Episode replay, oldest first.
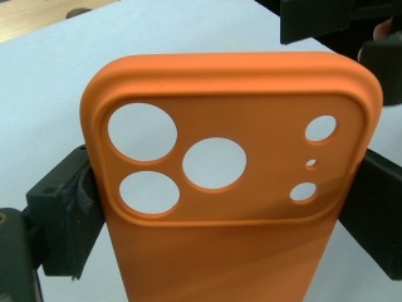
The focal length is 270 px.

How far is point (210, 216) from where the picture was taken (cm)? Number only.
8.0
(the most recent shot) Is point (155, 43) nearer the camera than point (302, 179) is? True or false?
False
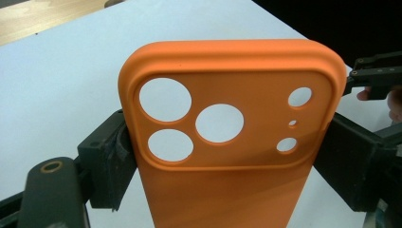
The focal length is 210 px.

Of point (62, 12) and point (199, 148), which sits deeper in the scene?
point (62, 12)
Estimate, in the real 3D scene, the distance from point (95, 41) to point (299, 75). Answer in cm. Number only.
32.9
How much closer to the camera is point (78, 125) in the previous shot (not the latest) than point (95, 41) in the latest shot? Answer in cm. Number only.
4.3
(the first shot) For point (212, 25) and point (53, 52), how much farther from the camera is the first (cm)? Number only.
9.4
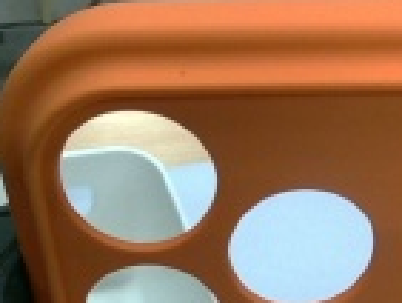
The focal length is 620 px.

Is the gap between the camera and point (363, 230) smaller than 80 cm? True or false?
True
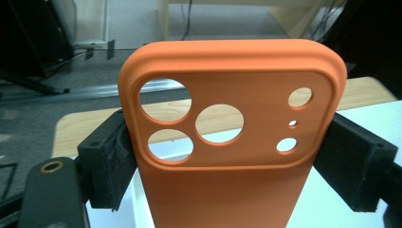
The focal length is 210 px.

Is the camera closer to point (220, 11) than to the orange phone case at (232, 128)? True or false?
False
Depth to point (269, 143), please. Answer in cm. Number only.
8.0
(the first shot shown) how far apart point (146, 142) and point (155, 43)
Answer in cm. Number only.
15.6
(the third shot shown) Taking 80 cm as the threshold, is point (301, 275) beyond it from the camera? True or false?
False
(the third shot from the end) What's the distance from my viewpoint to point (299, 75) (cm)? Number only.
6.1
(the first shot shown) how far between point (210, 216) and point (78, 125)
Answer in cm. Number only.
23.0
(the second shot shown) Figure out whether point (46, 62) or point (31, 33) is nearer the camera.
point (46, 62)
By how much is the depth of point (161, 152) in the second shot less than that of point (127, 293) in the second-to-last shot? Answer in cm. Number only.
9.8
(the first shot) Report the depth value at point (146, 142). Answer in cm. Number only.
27.4
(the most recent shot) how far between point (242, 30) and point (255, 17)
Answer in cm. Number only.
30.4
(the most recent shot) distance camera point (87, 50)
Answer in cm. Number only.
146.7
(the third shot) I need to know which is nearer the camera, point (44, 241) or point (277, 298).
point (44, 241)
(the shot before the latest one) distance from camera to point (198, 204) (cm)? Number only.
40.5
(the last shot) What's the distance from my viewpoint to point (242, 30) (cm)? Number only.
186.5
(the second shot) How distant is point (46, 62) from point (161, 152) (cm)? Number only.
20.0
